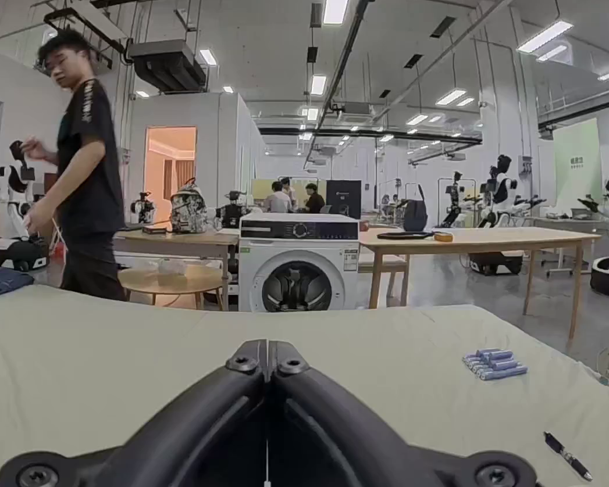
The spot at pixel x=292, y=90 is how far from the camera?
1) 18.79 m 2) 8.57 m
2
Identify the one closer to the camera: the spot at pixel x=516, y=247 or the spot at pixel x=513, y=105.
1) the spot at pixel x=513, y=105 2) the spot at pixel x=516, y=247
2
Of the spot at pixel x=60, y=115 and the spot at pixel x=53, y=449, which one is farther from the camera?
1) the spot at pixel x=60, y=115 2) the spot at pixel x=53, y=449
1
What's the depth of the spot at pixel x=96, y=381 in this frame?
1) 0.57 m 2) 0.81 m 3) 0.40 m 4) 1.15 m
1
